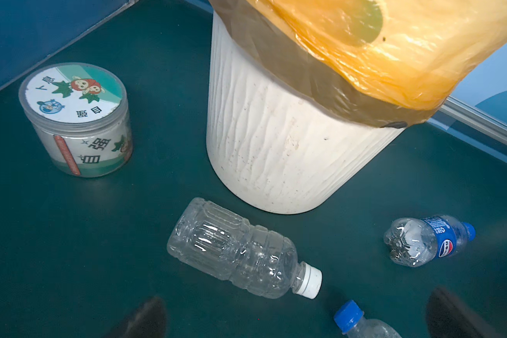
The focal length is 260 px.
Moving the jar lid away from the photo's centre by pulling: which side is the puller on, right or left?
=> left
If the arm picks up objects in order from the left of the image to the right, which does it grab first, the jar lid or the white cap @ [308, 290]?
=> the jar lid
Pushing the blue-capped bottle @ [419, 240] from its left side in the image, would it travel toward the edge or the middle of the photo?
=> the edge
With columns numbered from the left edge, is the column shift that would bring the blue-capped bottle @ [419, 240] to the centre negative or positive?
=> negative
Treated as a south-up map, would the jar lid lie to the south of the blue-capped bottle @ [419, 240]?
=> yes
